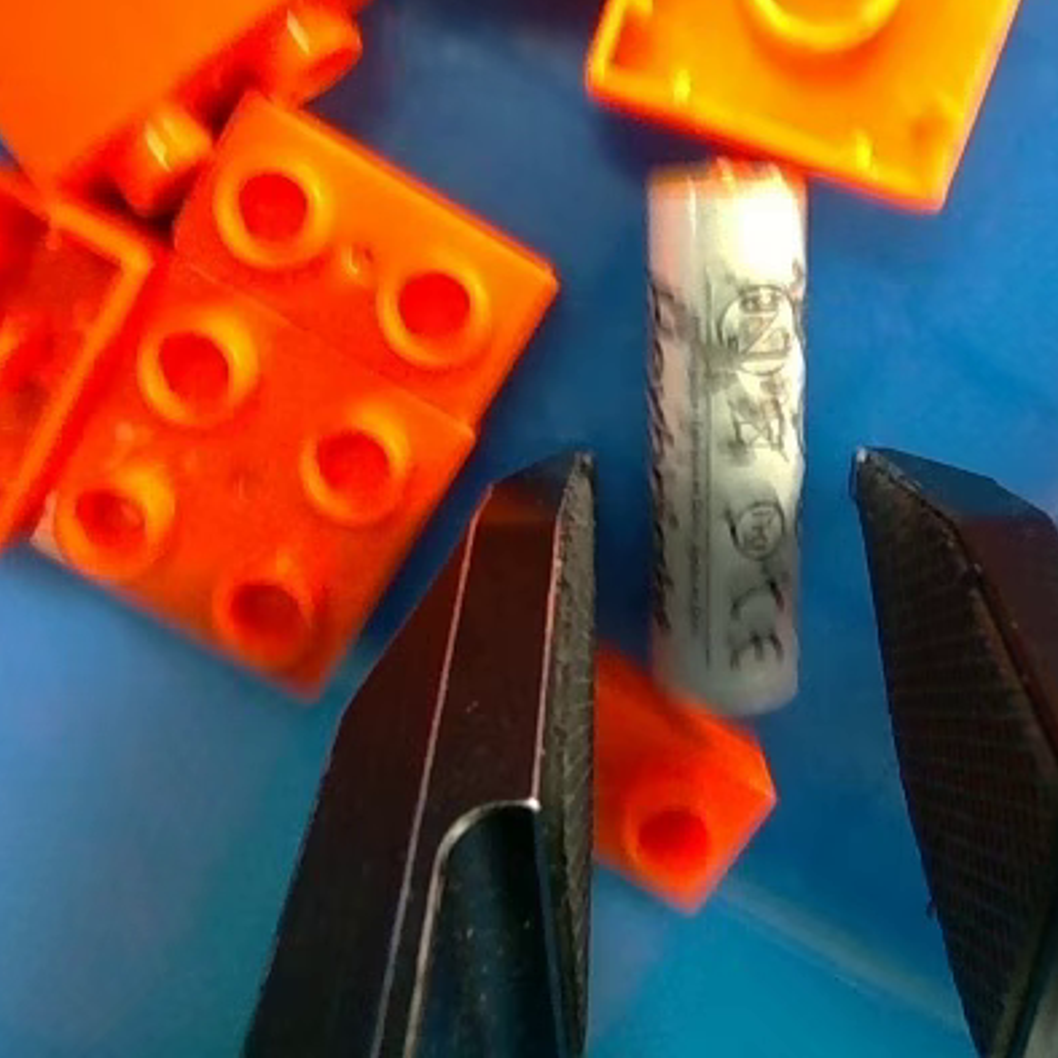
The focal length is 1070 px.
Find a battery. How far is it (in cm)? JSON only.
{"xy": [729, 425], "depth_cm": 9.4}
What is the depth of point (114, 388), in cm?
9.3
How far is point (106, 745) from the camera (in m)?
0.104
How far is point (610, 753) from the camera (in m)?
0.100
